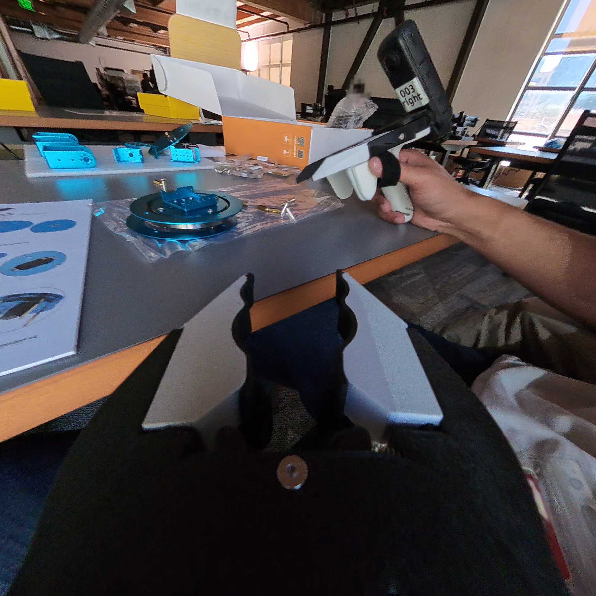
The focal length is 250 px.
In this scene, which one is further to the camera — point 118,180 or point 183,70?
point 183,70

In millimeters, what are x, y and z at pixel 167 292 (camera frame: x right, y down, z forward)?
(-98, -4, 188)

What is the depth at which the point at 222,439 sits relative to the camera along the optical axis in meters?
0.058

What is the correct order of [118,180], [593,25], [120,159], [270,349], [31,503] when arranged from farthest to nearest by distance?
[593,25] → [120,159] → [118,180] → [270,349] → [31,503]

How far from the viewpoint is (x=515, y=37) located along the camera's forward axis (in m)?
4.143

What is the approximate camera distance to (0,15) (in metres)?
4.528

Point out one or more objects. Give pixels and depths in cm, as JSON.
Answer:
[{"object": "table", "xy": [290, 245], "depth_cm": 26.9}]

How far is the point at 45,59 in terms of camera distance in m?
1.515

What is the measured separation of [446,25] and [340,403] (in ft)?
24.766

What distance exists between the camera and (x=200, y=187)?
1.346 ft

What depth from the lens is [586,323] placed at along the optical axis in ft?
1.008

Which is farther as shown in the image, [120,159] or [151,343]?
[120,159]

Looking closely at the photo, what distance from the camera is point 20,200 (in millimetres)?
305

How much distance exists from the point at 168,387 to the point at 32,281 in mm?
198

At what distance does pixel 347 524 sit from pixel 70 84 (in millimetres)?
2620

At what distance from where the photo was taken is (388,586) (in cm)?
3.7

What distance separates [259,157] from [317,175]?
43.3 cm

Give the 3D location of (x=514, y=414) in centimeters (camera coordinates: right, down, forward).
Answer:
(15.9, 8.6, 18.3)
